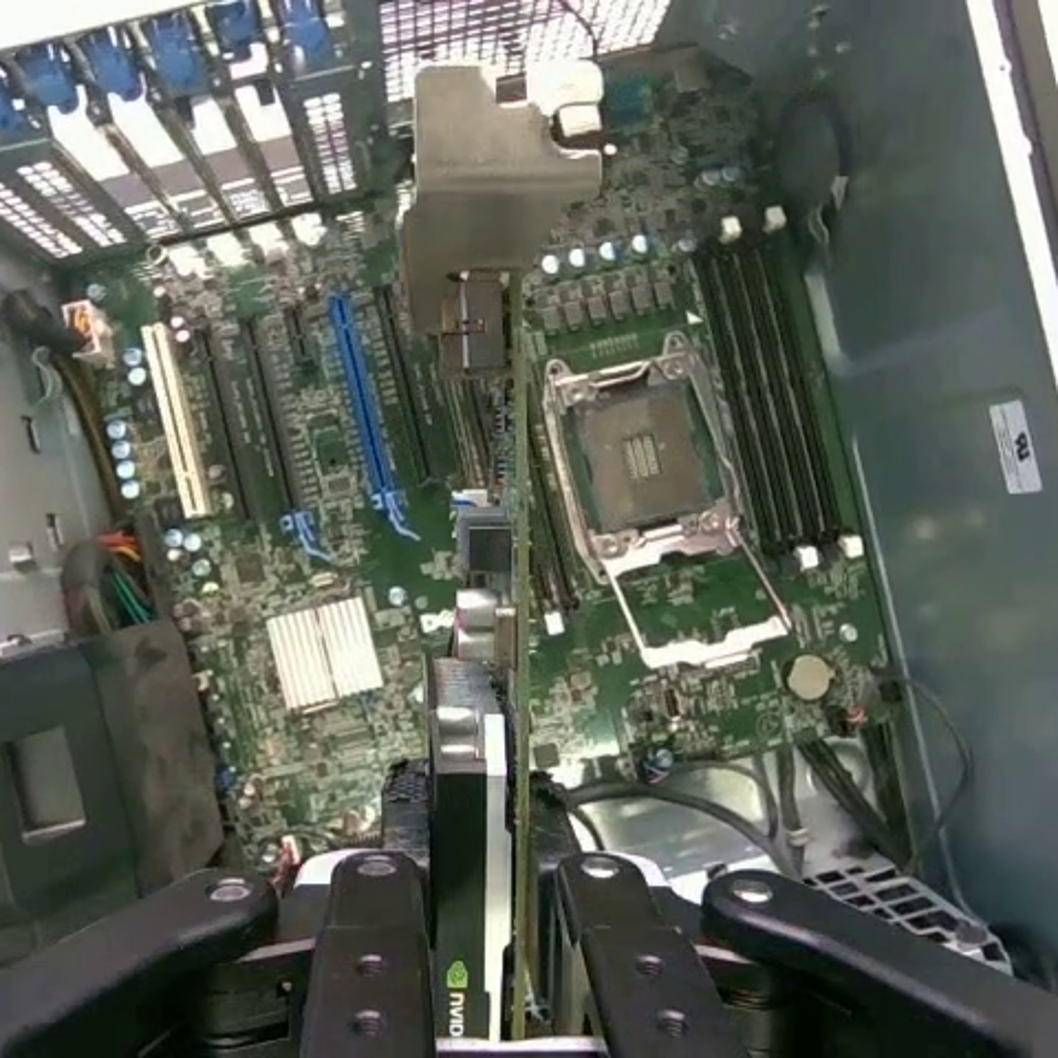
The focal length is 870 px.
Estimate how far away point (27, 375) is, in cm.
34.1
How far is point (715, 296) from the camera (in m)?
0.39
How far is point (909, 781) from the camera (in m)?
0.40
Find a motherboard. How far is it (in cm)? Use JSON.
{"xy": [298, 452], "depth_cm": 39.0}
